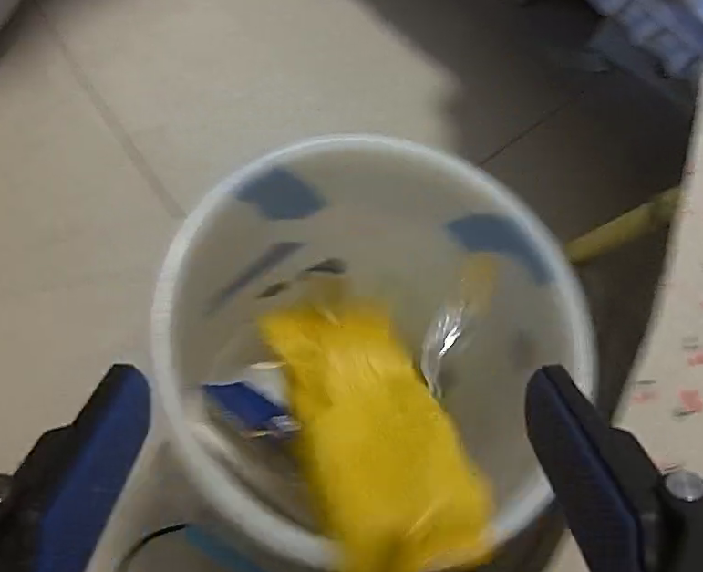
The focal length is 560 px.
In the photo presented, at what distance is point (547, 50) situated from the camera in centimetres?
81.1

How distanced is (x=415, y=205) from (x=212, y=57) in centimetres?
50.7

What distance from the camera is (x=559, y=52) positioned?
0.817 m

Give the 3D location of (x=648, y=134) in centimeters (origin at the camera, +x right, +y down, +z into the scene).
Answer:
(47.5, -22.9, 77.8)

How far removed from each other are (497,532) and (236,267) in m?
0.181

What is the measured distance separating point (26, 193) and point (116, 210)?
0.109m

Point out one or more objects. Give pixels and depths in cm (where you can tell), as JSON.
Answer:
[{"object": "yellow snack wrapper", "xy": [387, 437]}, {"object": "white trash bin", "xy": [212, 456], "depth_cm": 18.9}]

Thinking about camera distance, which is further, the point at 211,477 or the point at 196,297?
the point at 196,297

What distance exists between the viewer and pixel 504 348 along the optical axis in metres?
0.285

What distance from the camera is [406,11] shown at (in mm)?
779

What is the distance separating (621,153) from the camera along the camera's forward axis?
74.3cm

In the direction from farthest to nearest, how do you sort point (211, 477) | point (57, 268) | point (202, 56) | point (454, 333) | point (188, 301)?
point (202, 56) > point (57, 268) > point (454, 333) > point (188, 301) > point (211, 477)

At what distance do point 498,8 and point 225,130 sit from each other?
53.1 centimetres

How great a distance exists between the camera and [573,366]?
233mm

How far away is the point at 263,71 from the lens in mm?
670

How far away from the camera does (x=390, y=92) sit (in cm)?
69.5

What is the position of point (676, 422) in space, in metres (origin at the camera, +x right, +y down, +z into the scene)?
(0.145, 0.064, 0.216)

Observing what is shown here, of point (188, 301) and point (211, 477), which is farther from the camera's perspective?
point (188, 301)
